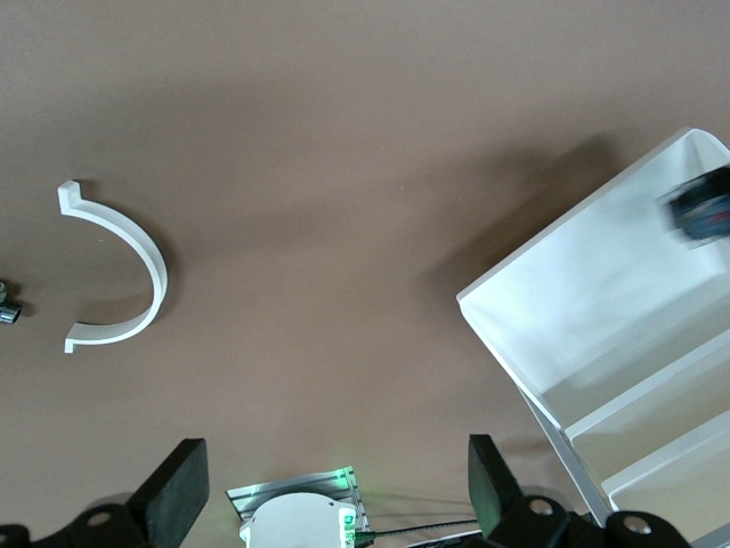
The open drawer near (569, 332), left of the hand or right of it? Right.
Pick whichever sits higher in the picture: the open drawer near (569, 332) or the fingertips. The open drawer near (569, 332).
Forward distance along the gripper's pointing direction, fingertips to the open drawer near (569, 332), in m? Approx. 0.317 m.
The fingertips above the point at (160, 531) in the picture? Yes.
